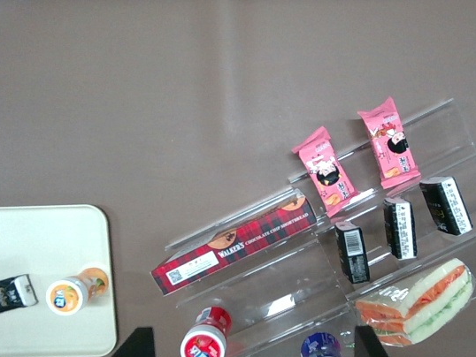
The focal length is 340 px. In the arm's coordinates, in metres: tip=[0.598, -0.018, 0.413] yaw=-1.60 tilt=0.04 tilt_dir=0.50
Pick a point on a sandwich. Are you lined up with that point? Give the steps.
Sandwich: at (408, 311)
Going straight down, the gripper lands at: (278, 231)
Gap right in the picture: about 0.135 m
Gap up in the picture: about -0.067 m
Picture right, in the arm's axes = (cos(yaw), sin(yaw)) = (cos(-1.60), sin(-1.60)) = (-0.029, -1.000)
Picture up, in the arm's axes = (-sin(yaw), cos(yaw)) = (1.000, -0.029)
Move = gap right * picture right + gap up * picture up = 0.135 * (-0.029, -1.000) + (-0.067) * (1.000, -0.029) = (-0.071, -0.133) m
New position = tip + move = (0.598, -0.018) + (-0.071, -0.133) = (0.527, -0.151) m
Length of the move = sqrt((-0.071)^2 + (-0.133)^2) = 0.151 m
Lined up (within 0.02 m)? 0.151 >= 0.02, so no
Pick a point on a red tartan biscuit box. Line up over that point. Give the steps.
Red tartan biscuit box: at (287, 218)
Going straight down, the gripper lands at: (278, 231)
Gap right in the picture: about 0.013 m
Gap up in the picture: about 0.017 m
Picture right, in the arm's axes = (cos(yaw), sin(yaw)) = (cos(-1.60), sin(-1.60)) = (-0.029, -1.000)
Picture up, in the arm's axes = (-sin(yaw), cos(yaw)) = (1.000, -0.029)
Move = gap right * picture right + gap up * picture up = 0.013 * (-0.029, -1.000) + 0.017 * (1.000, -0.029) = (0.017, -0.013) m
New position = tip + move = (0.598, -0.018) + (0.017, -0.013) = (0.615, -0.031) m
Length of the move = sqrt(0.017^2 + (-0.013)^2) = 0.021 m
Lined up already (within 0.02 m)? 0.021 >= 0.02, so no
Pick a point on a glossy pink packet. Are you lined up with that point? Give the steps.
Glossy pink packet: at (397, 167)
Going straight down, the gripper lands at: (278, 231)
Gap right in the picture: about 0.174 m
Gap up in the picture: about 0.085 m
Picture right, in the arm's axes = (cos(yaw), sin(yaw)) = (cos(-1.60), sin(-1.60)) = (-0.029, -1.000)
Picture up, in the arm's axes = (-sin(yaw), cos(yaw)) = (1.000, -0.029)
Move = gap right * picture right + gap up * picture up = 0.174 * (-0.029, -1.000) + 0.085 * (1.000, -0.029) = (0.080, -0.176) m
New position = tip + move = (0.598, -0.018) + (0.080, -0.176) = (0.678, -0.194) m
Length of the move = sqrt(0.080^2 + (-0.176)^2) = 0.193 m
Lined up (within 0.02 m)? 0.193 >= 0.02, so no
